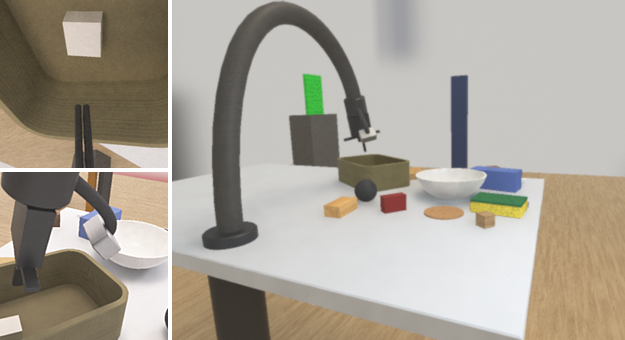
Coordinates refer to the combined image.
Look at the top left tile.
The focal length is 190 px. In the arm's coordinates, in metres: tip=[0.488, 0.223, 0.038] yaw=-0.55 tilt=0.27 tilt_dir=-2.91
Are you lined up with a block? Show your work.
Block: at (83, 33)
Going straight down, the gripper lands at: (98, 24)
Error right in the image: about -0.012 m
Error up in the image: about -0.010 m
Image right, in the arm's axes = (cos(yaw), sin(yaw)) = (cos(-0.55), sin(-0.55)) = (0.853, -0.523)
Image up, in the arm's axes = (-sin(yaw), cos(yaw)) = (0.523, 0.853)
Move = error right * image right + error up * image up = -0.012 * (0.853, -0.523) + (-0.010) * (0.523, 0.853) = (-0.015, -0.002) m
Target = tip + move = (0.488, 0.223) + (-0.015, -0.002) = (0.473, 0.221) m
Length of the move = sqrt((-0.015)^2 + (-0.002)^2) = 0.015 m
Lined up (within 0.02 m)? 0.015 < 0.02, so yes
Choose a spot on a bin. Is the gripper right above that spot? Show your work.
Bin: at (141, 37)
Going straight down, the gripper lands at: (98, 24)
Error right in the image: about 0.038 m
Error up in the image: about -0.020 m
Image right, in the arm's axes = (cos(yaw), sin(yaw)) = (cos(-0.55), sin(-0.55)) = (0.853, -0.523)
Image up, in the arm's axes = (-sin(yaw), cos(yaw)) = (0.523, 0.853)
Move = error right * image right + error up * image up = 0.038 * (0.853, -0.523) + (-0.020) * (0.523, 0.853) = (0.022, -0.037) m
Target = tip + move = (0.488, 0.223) + (0.022, -0.037) = (0.510, 0.186) m
Length of the move = sqrt(0.022^2 + (-0.037)^2) = 0.043 m
Lined up (within 0.02 m)? 0.043 >= 0.02, so no
